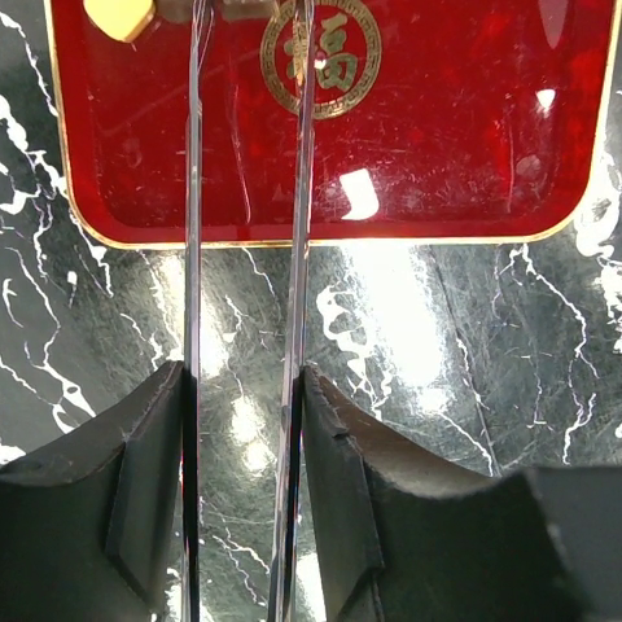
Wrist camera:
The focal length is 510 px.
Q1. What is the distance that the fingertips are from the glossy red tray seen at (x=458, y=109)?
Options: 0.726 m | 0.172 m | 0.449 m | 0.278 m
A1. 0.172 m

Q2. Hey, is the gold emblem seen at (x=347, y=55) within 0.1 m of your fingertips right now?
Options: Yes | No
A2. No

